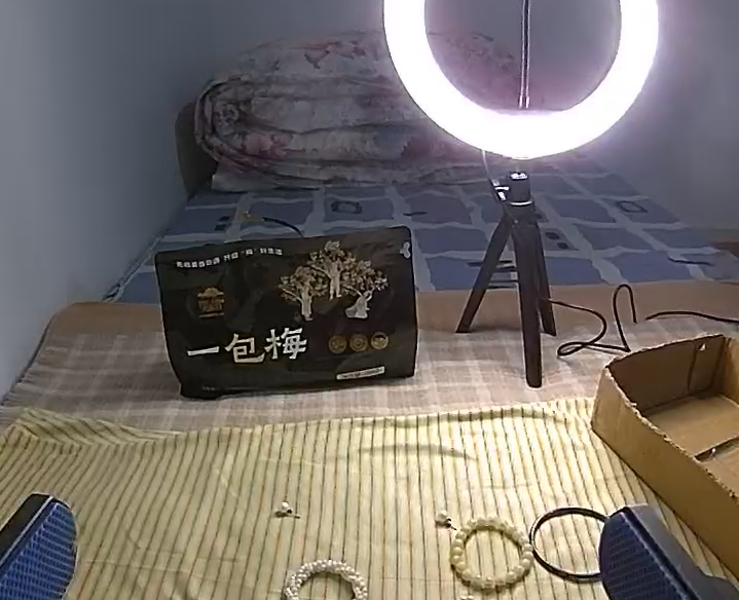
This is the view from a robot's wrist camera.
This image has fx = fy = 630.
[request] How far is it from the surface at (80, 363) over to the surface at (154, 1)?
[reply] 82.2 cm
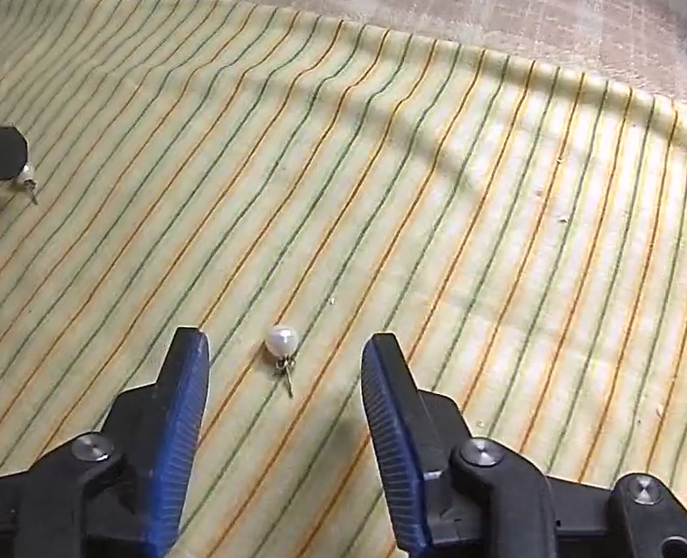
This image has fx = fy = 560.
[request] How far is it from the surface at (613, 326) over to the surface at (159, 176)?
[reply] 15.0 cm
